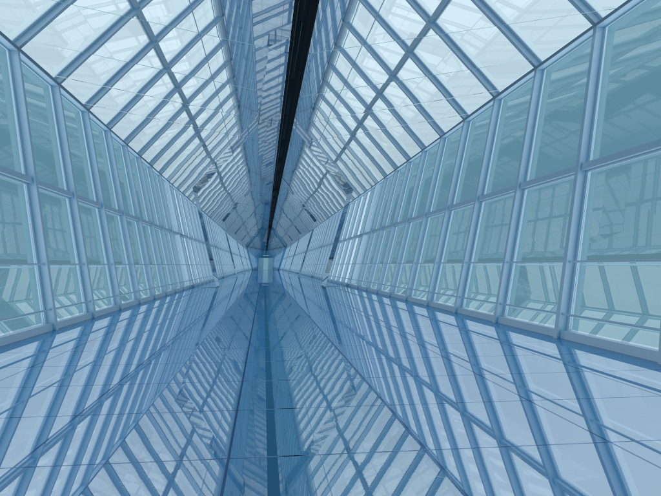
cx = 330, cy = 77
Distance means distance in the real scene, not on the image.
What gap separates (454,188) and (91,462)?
38.7ft

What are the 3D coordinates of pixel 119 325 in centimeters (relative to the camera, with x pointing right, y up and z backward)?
(-337, -395, -871)

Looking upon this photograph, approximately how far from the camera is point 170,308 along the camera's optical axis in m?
12.2

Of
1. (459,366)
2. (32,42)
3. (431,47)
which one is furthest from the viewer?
(32,42)

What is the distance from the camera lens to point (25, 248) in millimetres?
25439

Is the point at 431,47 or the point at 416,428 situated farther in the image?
the point at 431,47

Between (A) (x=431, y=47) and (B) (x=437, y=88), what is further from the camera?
(B) (x=437, y=88)

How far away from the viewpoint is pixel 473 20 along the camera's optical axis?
7290mm

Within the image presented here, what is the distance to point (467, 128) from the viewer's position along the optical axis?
14.2m

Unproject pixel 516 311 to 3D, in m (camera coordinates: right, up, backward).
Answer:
(9.96, -12.51, -29.22)

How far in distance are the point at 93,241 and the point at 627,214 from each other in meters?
34.0

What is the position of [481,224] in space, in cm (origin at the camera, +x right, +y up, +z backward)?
(819, -794, -2958)

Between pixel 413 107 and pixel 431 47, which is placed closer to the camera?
pixel 431 47

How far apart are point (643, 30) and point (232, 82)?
4697cm

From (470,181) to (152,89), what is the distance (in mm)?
24828

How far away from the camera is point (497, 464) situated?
103 inches

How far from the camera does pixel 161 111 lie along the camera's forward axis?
467 inches

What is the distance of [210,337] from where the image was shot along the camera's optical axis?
725cm

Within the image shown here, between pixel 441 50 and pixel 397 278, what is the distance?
415 inches

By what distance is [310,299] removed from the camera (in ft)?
48.8

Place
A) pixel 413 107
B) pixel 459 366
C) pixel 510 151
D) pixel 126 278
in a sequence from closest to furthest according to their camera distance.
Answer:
pixel 459 366, pixel 413 107, pixel 126 278, pixel 510 151

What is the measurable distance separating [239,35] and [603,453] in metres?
5.48

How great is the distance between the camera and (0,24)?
8396 mm
